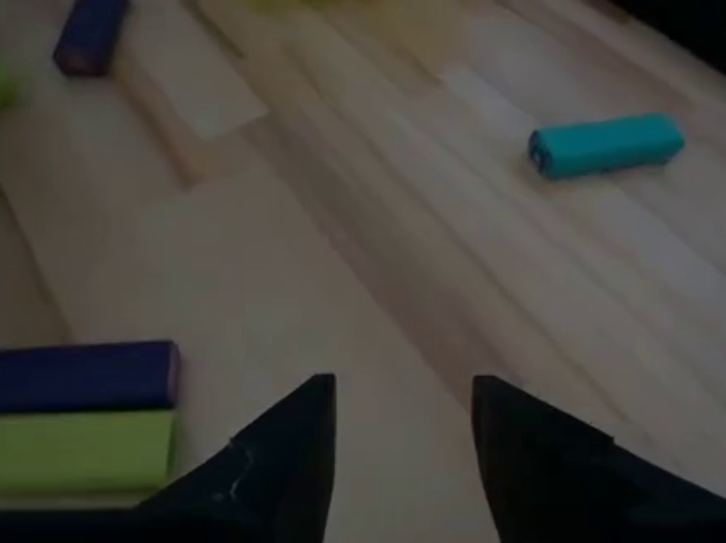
Q1. Suppose you list the objects from nearest to farthest relative to the camera. Is the yellow-green block at 37,454 listed later than the teal oblong plastic block at 577,149?
A1. no

Q2. To group a napkin with the yellow-green block at 37,454, which side of the photo, left or right, should it be placed on?
A2. left

Q3. In the camera's image, would moving the yellow-green block at 37,454 straight to the right head it toward the teal oblong plastic block at 577,149?
A3. yes

Q4. Pulling the teal oblong plastic block at 577,149 to centre it in the picture: is the leading edge its left or right side?
A4. left

